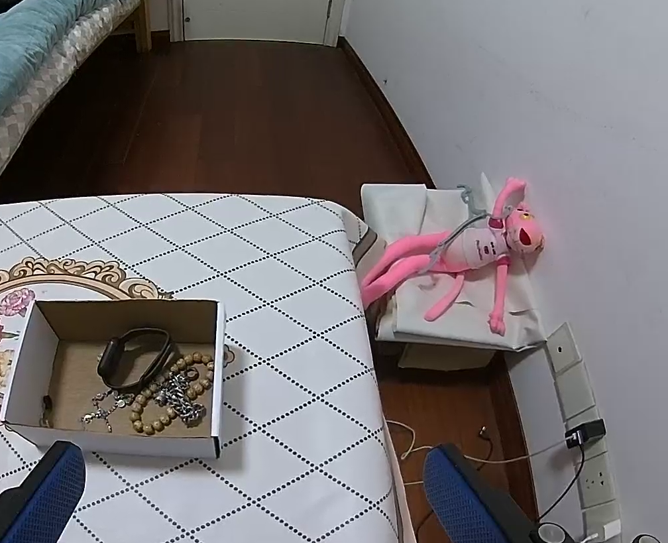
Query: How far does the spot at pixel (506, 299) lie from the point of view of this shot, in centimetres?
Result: 82.2 cm
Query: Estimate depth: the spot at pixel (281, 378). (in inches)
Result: 14.9 in
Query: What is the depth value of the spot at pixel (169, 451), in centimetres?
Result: 28.6 cm
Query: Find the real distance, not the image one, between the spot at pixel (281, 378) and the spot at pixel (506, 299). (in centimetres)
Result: 61.4 cm
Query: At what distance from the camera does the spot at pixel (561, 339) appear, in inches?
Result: 28.4 in
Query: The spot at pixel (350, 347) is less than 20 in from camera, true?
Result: yes
